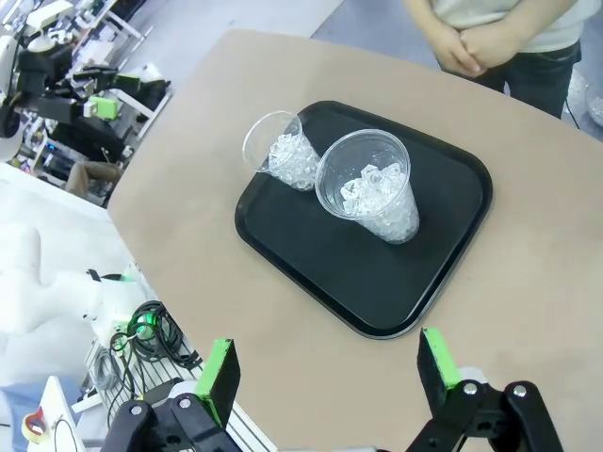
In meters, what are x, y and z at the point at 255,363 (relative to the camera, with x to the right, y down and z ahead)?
(-0.059, 0.189, 0.490)

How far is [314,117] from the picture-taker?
1.836 ft

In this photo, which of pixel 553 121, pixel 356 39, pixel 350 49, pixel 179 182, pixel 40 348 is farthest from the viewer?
pixel 356 39

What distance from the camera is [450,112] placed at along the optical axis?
1.382ft

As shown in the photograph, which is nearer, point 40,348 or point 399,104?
point 399,104

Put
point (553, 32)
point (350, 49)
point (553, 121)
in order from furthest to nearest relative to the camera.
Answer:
point (350, 49) > point (553, 32) > point (553, 121)

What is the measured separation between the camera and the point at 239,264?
56.7 centimetres

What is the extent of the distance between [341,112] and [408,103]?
0.112 metres

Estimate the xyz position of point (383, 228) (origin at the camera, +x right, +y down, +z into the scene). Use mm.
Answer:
(93, -9, 352)

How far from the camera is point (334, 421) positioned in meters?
0.395

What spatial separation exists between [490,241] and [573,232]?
105 mm

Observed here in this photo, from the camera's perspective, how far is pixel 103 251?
5.461 ft

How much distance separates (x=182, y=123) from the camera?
851 mm

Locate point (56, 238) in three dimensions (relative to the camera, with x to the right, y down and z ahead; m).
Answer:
(-1.204, 0.009, 1.443)

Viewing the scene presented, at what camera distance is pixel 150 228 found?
2.553 feet

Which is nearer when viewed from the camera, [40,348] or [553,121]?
[553,121]

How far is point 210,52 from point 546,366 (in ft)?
3.521

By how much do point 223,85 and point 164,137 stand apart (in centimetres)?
23.4

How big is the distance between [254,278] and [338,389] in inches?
8.63

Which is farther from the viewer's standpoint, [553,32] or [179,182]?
[179,182]

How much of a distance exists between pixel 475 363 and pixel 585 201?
0.748 ft

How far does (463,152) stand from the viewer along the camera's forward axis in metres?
0.397

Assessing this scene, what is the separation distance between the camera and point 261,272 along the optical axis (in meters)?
0.534
